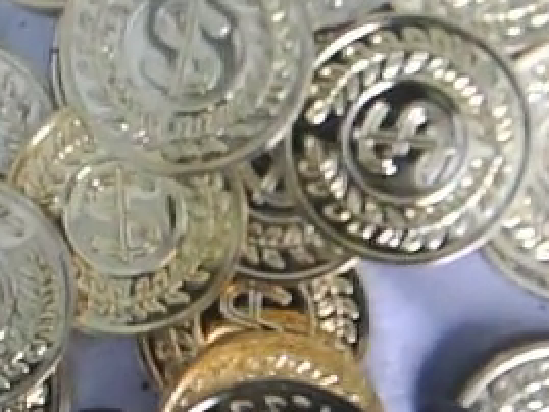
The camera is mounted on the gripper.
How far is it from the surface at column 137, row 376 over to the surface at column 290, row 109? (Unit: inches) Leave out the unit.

1.7

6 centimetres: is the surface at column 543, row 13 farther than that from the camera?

yep

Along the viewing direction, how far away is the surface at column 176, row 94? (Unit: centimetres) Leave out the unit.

13.3

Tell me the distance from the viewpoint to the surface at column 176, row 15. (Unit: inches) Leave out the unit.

5.2

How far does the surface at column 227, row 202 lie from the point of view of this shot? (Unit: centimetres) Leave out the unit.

13.8

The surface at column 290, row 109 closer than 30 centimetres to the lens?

yep

